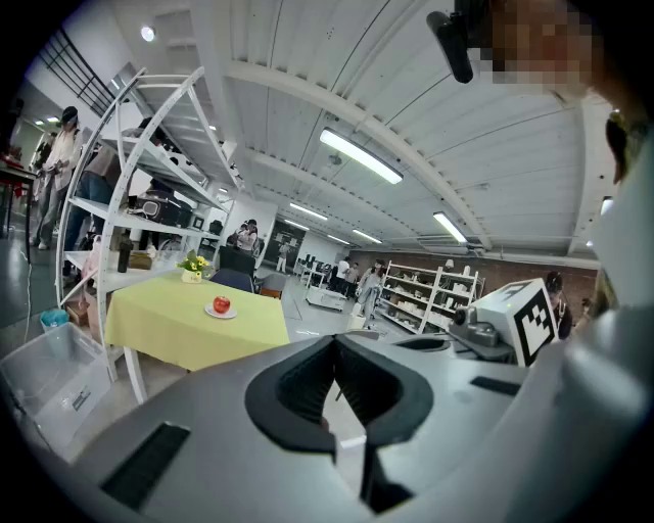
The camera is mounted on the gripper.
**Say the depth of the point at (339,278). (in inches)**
I'd say 183.9 inches.

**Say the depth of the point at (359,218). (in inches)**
I'd say 183.9 inches.

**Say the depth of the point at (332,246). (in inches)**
I'd say 205.5 inches.

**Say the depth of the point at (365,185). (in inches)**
I'd say 115.0 inches.

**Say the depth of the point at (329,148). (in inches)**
I'd say 85.9 inches.

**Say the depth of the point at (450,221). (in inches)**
I'd say 88.5 inches.

